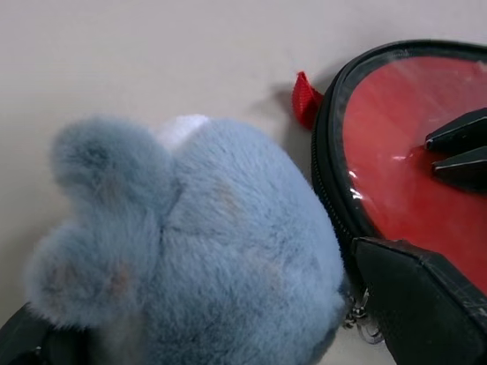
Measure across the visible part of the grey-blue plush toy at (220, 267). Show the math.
Actual size ≈ 6.6 cm
Edge pixels: (41, 239), (343, 287)
Apparent size = √((343 - 41)² + (287 - 239)²) = 306 px
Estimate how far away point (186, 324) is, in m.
0.064
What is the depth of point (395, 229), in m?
0.132
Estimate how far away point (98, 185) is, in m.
0.061
